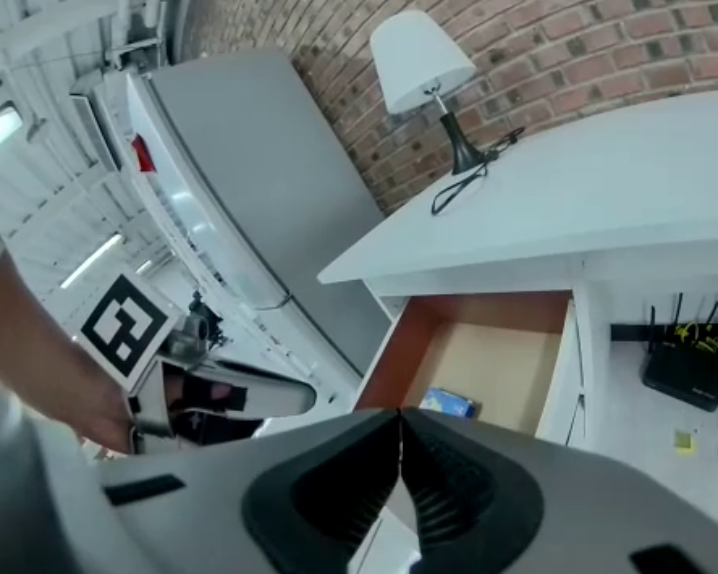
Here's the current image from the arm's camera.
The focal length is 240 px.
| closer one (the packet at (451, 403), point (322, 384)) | The packet at (451, 403) |
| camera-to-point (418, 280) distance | 0.316 metres |
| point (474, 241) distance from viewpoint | 0.166 metres |
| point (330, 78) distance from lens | 0.761 metres |
